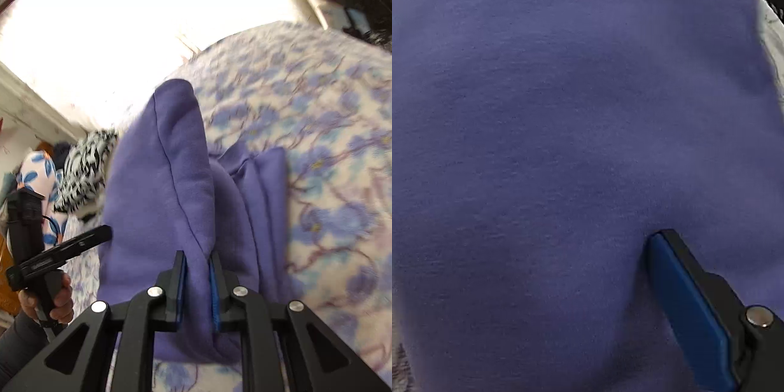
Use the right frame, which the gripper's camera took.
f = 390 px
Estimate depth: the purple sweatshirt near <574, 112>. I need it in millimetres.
127 millimeters

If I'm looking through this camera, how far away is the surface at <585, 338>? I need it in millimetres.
113 millimeters

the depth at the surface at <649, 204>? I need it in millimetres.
130 millimeters

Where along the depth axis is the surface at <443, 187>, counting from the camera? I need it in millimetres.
116 millimeters

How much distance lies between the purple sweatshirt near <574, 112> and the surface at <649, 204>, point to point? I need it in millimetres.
39 millimeters

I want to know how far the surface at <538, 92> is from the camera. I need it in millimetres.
124 millimeters

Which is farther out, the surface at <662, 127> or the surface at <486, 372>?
the surface at <662, 127>

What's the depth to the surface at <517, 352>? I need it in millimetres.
109 millimeters

